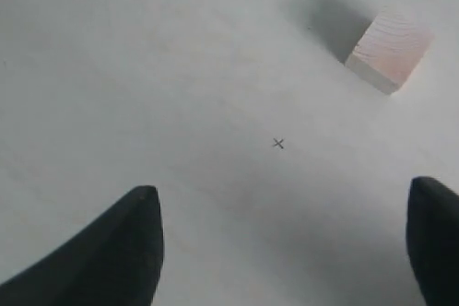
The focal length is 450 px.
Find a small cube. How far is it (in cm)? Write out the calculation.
Position in the image: (394, 44)
Endpoints: (368, 81), (409, 21)
Span in pixels = √((409 - 368)² + (81 - 21)²) = 73 px
Real span ≈ 4.9 cm
Depth = focal length · real span / span in pixels = 450 · 4.9 / 73 = 30.2 cm
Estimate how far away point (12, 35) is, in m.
0.340
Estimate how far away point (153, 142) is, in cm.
32.4
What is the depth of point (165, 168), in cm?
32.1
